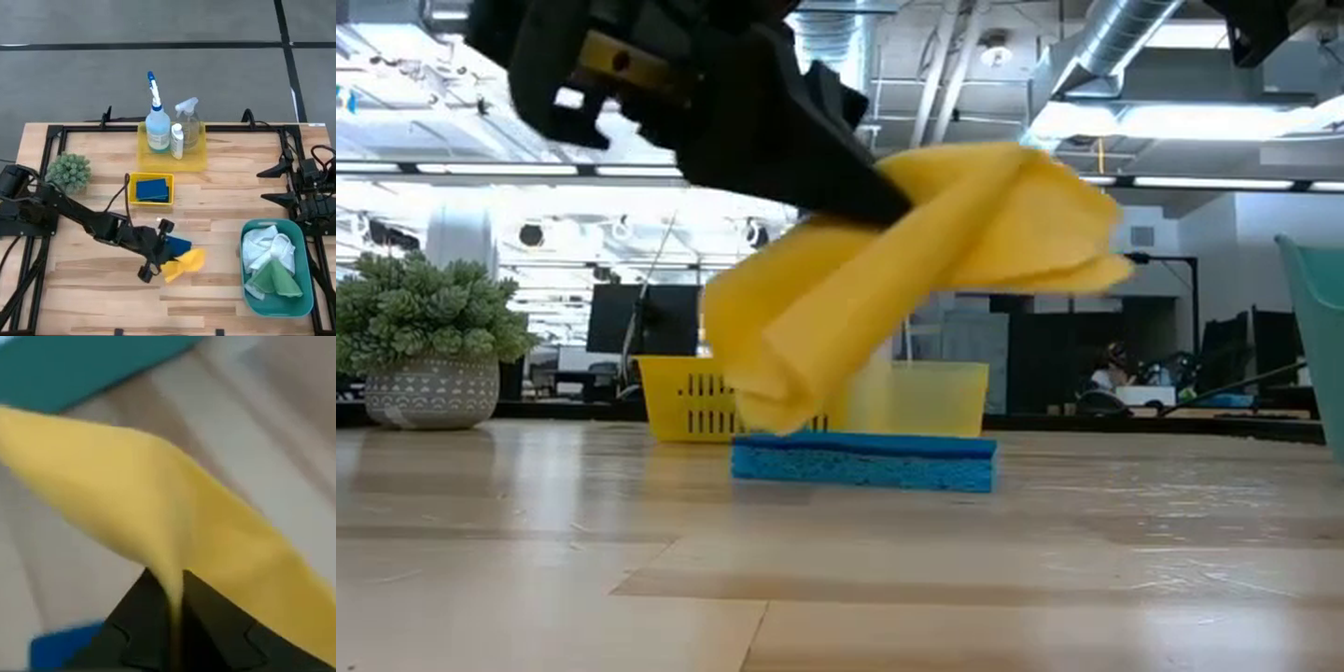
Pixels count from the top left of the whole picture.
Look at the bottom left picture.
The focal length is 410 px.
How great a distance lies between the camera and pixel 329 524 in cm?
22.2

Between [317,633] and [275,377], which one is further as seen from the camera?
[275,377]

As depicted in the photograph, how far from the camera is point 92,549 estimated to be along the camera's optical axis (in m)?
0.235

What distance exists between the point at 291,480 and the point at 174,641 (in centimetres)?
17.4

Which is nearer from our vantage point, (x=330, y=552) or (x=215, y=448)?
(x=330, y=552)

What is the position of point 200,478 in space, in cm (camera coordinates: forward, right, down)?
(10.9, 0.8, -0.7)

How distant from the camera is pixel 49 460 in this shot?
0.316ft

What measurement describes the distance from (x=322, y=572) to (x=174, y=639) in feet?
0.469

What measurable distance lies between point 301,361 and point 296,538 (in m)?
0.141

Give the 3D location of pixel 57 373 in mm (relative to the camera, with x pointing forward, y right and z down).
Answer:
(270, -75, -88)

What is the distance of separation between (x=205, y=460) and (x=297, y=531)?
0.072m

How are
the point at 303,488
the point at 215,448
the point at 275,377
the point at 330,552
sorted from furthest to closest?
the point at 275,377 → the point at 215,448 → the point at 303,488 → the point at 330,552

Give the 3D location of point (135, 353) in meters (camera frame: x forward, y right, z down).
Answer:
(0.290, -0.023, -0.107)

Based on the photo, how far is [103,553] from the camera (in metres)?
0.233

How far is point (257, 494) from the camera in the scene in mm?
239

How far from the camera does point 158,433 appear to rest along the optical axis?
0.279 m

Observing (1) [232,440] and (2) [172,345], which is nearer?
(1) [232,440]

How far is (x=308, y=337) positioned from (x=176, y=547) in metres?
0.270

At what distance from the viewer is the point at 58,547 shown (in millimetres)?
240

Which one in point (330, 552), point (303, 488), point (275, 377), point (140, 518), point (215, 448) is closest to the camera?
point (140, 518)

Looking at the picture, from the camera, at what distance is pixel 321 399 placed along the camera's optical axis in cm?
27.2

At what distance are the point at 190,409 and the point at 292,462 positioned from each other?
82 mm

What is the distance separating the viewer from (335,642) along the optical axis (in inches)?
4.58
